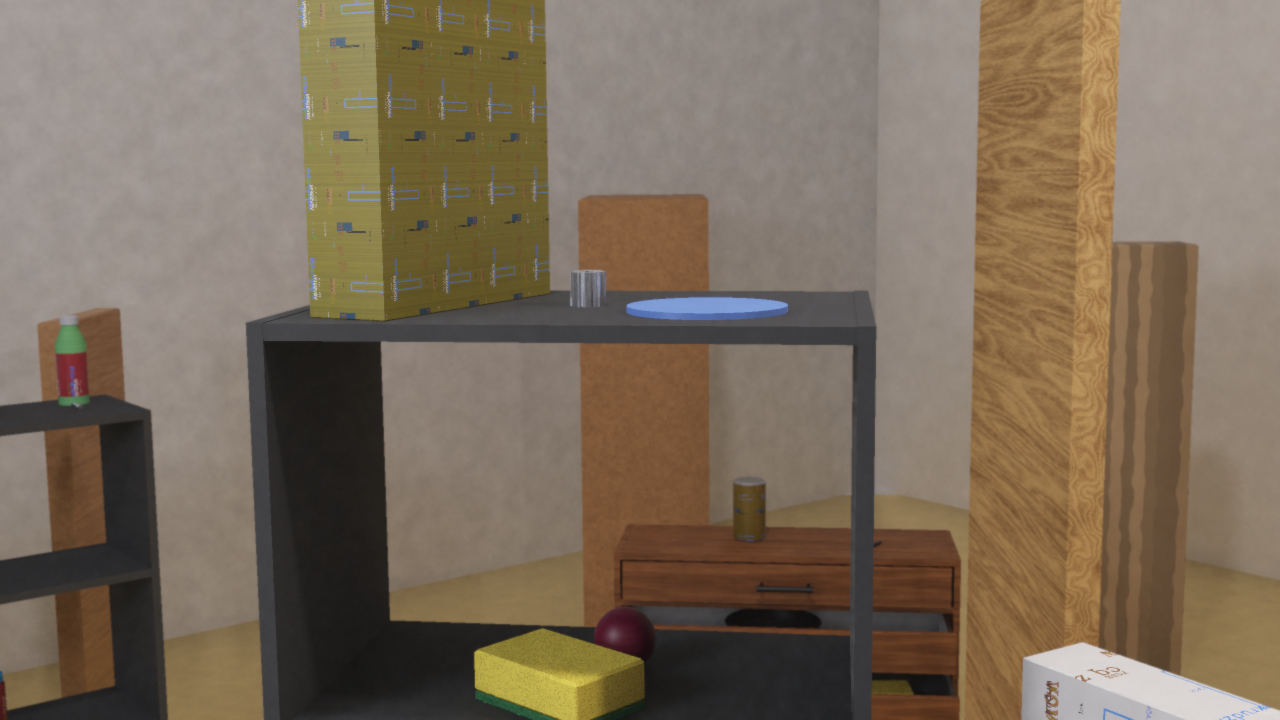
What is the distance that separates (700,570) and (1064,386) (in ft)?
3.834

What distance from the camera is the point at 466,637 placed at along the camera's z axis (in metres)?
1.074

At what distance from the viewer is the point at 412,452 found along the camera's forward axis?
4277 mm

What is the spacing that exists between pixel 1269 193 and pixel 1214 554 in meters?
1.103

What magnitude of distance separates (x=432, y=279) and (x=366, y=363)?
0.563 feet

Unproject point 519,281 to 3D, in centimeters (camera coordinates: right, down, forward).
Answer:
(-8.2, -5.3, 99.7)

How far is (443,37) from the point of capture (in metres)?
0.903

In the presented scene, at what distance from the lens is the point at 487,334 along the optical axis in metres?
0.846

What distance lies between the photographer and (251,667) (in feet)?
11.957

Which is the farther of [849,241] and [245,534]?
[849,241]

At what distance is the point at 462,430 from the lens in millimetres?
4377

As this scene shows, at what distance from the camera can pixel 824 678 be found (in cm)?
98.2

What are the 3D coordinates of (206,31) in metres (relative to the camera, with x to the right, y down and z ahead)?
(-1.117, -0.846, 3.769)

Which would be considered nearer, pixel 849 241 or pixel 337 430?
pixel 337 430

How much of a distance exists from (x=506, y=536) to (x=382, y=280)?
12.173ft

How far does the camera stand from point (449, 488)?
4369 millimetres

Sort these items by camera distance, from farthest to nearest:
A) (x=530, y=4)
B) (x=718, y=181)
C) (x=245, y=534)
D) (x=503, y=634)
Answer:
1. (x=718, y=181)
2. (x=245, y=534)
3. (x=503, y=634)
4. (x=530, y=4)
